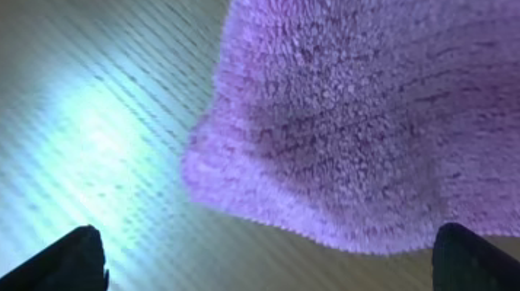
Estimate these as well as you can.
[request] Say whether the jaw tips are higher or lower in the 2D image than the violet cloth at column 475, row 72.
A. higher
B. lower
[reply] B
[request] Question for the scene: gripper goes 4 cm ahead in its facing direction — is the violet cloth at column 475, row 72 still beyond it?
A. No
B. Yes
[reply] B
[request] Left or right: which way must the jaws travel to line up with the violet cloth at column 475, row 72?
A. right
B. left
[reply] A
